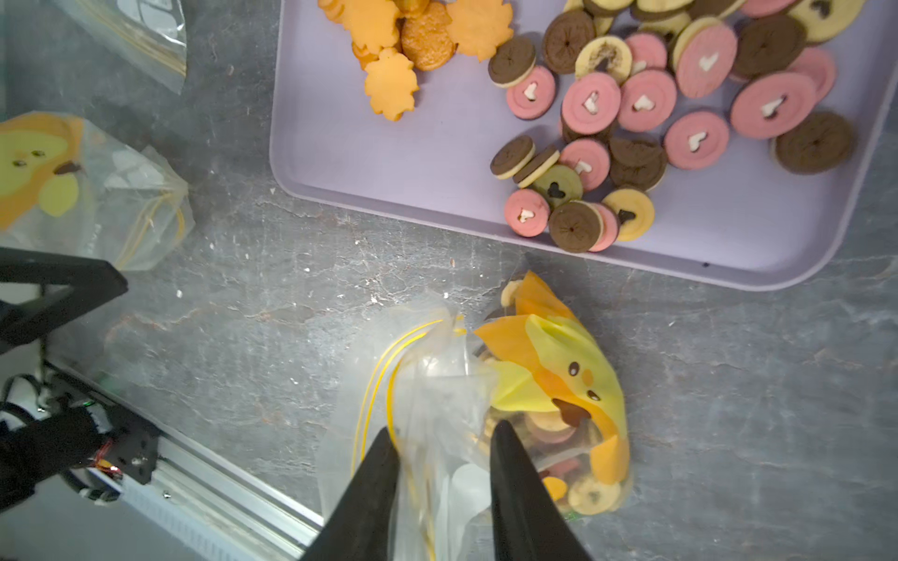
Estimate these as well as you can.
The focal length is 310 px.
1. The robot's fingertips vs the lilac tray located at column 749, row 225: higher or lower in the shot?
Lower.
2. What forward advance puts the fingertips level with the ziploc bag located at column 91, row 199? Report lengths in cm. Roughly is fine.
20 centimeters.
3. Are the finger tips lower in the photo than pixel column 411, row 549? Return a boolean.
False.
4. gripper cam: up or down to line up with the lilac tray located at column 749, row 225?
Up.
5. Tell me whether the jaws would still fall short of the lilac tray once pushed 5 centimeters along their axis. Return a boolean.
True
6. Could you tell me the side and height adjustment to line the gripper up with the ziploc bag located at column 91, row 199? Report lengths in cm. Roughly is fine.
Left 30 centimeters and up 2 centimeters.
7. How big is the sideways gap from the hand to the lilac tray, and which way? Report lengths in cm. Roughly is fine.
Right 18 centimeters.
